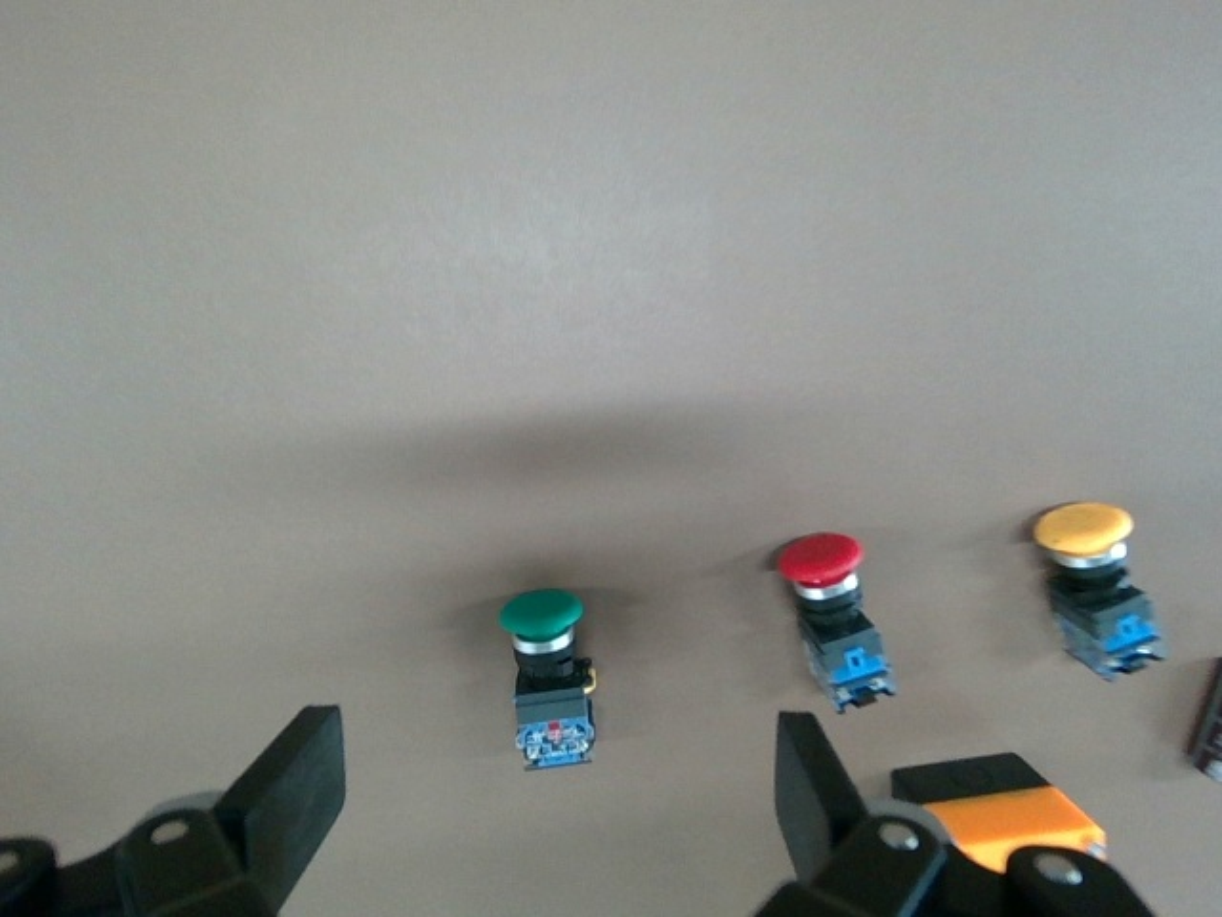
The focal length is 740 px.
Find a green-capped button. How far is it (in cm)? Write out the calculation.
Pixel: (537, 616)
Opposite edges: (501, 615), (581, 615)
Size in pixels = 581 - 501 = 80 px
Actual size ≈ 3.7 cm
Distance = focal length × actual size / size in pixels = 740 × 3.7 / 80 = 34.2 cm
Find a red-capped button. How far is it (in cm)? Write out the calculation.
Pixel: (816, 562)
Opposite edges: (778, 560), (860, 560)
Size in pixels = 860 - 778 = 82 px
Actual size ≈ 3.8 cm
Distance = focal length × actual size / size in pixels = 740 × 3.8 / 82 = 34.3 cm
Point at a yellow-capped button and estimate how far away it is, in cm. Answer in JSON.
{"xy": [1079, 530], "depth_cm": 34.5}
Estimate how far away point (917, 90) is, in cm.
33.3
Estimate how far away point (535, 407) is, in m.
0.347
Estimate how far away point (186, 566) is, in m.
0.349
